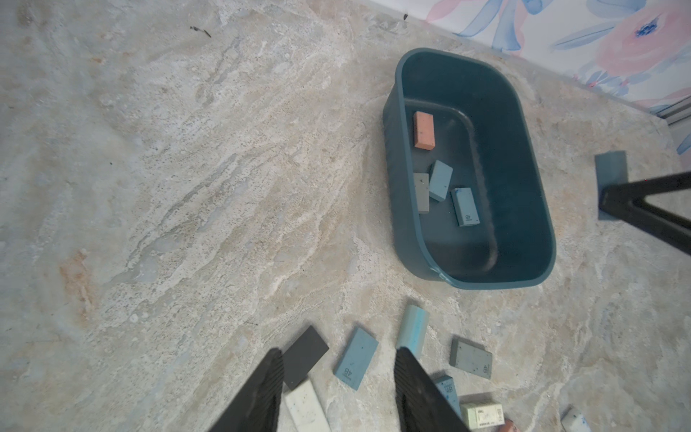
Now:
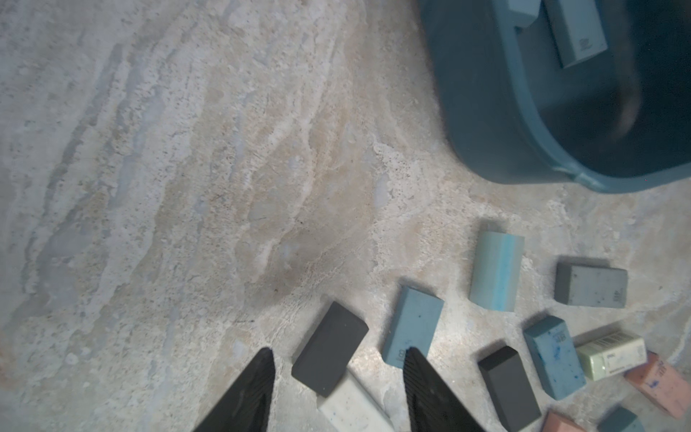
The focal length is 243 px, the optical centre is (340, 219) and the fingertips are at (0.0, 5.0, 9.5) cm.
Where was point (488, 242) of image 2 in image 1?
[409, 311]
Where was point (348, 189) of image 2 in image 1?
[334, 258]
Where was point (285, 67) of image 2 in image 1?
[316, 186]
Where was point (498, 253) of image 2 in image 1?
[414, 318]
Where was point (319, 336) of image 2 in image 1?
[296, 346]
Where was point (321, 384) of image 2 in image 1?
[291, 379]
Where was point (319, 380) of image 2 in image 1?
[289, 376]
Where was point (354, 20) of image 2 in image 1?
[355, 175]
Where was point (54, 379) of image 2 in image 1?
[116, 329]
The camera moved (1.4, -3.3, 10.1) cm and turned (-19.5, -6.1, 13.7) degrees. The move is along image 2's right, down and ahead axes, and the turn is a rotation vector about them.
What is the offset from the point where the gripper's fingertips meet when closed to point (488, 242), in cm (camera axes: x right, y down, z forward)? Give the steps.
Same point in image 1: (409, 311)
Lens distortion: small
Corrected for the turn = (409, 311) rotated by (19.5, 6.1, -13.7) degrees = (443, 205)
Shift in x = 443 - 488 = -45 px
Pixels from centre = 443 - 340 = 103 px
Depth = (focal length * move right - pixels from centre * move ahead) / shift = (243 * 1.4 - 103 * 10.1) / (-45) = (340.2 - 1040.3) / (-45) = -700.1 / (-45) = 15.6 cm
Right of the camera = (x - centre x) * depth / focal length = (488 - 340) * 15.6 / 243 = 9.5 cm
Down from the camera = (y - centre y) * depth / focal length = (242 - 219) * 15.6 / 243 = 1.5 cm
Offset = (right, down, depth) - fingertips = (9.5, 1.5, 15.6) - (0.0, 5.0, 9.5) = (9.5, -3.5, 6.1) cm
Between the fingers? no
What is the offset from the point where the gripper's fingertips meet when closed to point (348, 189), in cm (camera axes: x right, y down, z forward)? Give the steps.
Same point in image 1: (334, 258)
Lens distortion: small, but non-square pixels can throw off triangulation
Estimated depth ~ 14.6 cm
Right of the camera = (x - centre x) * depth / focal length = (348 - 340) * 14.6 / 243 = 0.5 cm
Down from the camera = (y - centre y) * depth / focal length = (189 - 219) * 14.6 / 243 = -1.8 cm
Offset = (right, down, depth) - fingertips = (0.5, -1.8, 14.6) - (0.0, 5.0, 9.5) = (0.5, -6.8, 5.1) cm
Between the fingers? no
